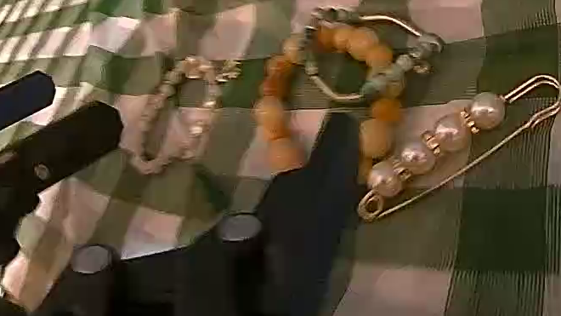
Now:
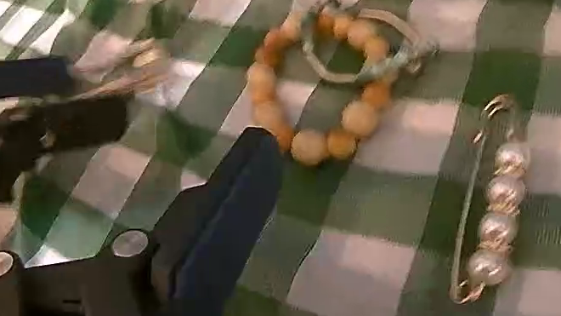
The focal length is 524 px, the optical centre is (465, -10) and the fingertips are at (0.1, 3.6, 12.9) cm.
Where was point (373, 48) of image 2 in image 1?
[376, 56]
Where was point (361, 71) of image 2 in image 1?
[365, 86]
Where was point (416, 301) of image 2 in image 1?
out of view
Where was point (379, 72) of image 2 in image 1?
[383, 83]
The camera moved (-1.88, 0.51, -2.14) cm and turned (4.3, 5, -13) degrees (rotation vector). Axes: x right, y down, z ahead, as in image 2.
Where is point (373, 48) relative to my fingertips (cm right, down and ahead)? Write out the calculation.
Same point in image 1: (376, 56)
Lens distortion: small
With the camera's turn undone = (376, 56) rotated by (-4.3, -5, 13) degrees = (310, 70)
Disparity in x = 310 - 373 = -63 px
Pixels from centre = 310 - 465 = -155 px
Depth = (focal length × move right - pixels from centre × move ahead) / disparity = (524 × (-1.88) - (-155) × (-2.14)) / (-63) = (-985.12 - 331.7) / (-63) = -1316.82 / (-63) = 20.9 cm
Right of the camera = (x - centre x) × depth / focal length = (373 - 465) × 20.9 / 524 = -3.7 cm
Down from the camera = (y - centre y) × depth / focal length = (48 - (-10)) × 20.9 / 524 = 2.3 cm
From the fingertips = (right, down, depth) - fingertips = (-3.7, 2.3, 20.9) - (0.1, 3.6, 12.9) = (-3.8, -1.3, 8.0) cm
Between the fingers? no
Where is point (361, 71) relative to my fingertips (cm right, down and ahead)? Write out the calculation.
Same point in image 1: (365, 86)
Lens distortion: small
With the camera's turn undone = (365, 86) rotated by (-4.3, -5, 13) degrees = (291, 98)
Disparity in x = 291 - 361 = -70 px
Pixels from centre = 291 - 465 = -174 px
Depth = (focal length × move right - pixels from centre × move ahead) / disparity = (524 × (-1.88) - (-174) × (-2.14)) / (-70) = (-985.12 - 372.36) / (-70) = -1357.48 / (-70) = 19.4 cm
Right of the camera = (x - centre x) × depth / focal length = (361 - 465) × 19.4 / 524 = -3.9 cm
Down from the camera = (y - centre y) × depth / focal length = (71 - (-10)) × 19.4 / 524 = 3.0 cm
From the fingertips = (right, down, depth) - fingertips = (-3.9, 3.0, 19.4) - (0.1, 3.6, 12.9) = (-4.0, -0.6, 6.5) cm
Between the fingers? no
